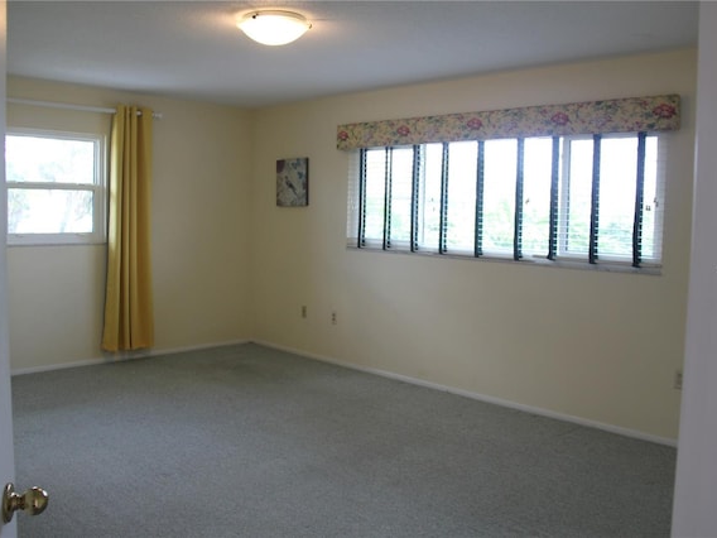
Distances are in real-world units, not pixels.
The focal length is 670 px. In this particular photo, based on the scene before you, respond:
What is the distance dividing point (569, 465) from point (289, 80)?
330 cm

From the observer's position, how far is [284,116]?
20.5ft

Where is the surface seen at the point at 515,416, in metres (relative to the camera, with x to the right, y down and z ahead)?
(1.03, 0.97, 4.43)

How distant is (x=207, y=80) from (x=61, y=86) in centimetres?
125

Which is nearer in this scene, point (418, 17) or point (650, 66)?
point (418, 17)

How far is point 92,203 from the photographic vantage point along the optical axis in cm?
563

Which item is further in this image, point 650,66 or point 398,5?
point 650,66

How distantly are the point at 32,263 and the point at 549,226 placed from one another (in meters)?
3.93

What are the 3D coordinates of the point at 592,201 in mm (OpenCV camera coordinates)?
(1469, -424, 4233)

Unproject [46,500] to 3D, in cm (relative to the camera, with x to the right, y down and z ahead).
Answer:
(-48, 35, 103)

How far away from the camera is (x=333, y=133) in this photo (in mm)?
5773

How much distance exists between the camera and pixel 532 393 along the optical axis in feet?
14.9

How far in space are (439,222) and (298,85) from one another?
1.54m

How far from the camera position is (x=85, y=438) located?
3.84m

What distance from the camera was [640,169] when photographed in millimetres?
4034

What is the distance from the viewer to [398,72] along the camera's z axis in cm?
468

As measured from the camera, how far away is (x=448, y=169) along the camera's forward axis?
5.01m

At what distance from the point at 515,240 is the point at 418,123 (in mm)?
1185

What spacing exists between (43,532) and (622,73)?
3.88 m

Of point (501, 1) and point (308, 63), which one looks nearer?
point (501, 1)

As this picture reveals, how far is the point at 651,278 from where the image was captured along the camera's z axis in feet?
13.1

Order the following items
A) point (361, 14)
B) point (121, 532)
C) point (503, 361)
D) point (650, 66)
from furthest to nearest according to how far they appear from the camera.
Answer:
point (503, 361) → point (650, 66) → point (361, 14) → point (121, 532)

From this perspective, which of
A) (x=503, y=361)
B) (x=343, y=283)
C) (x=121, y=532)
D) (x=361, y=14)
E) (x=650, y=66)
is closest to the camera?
(x=121, y=532)
